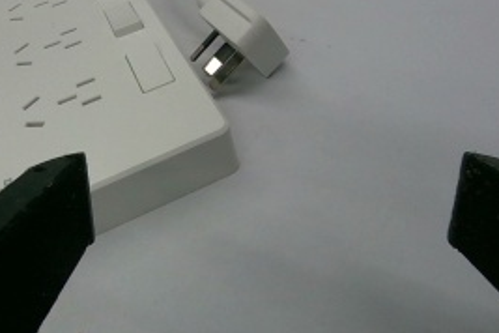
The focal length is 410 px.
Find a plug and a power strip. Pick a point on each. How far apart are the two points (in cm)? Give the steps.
Plug: at (255, 43), depth: about 16.8 cm
Power strip: at (94, 90), depth: about 16.4 cm
Gap in the image plane: about 6.8 cm
Depth gap = 16.8 - 16.4 = 0.4 cm
Straight-line distance = sqrt(gap in the image plane^2 + depth gap^2) = sqrt(6.8^2 + 0.4^2) = 6.8 cm
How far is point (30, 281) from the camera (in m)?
0.07
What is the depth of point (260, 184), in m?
0.15
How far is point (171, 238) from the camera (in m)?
0.14
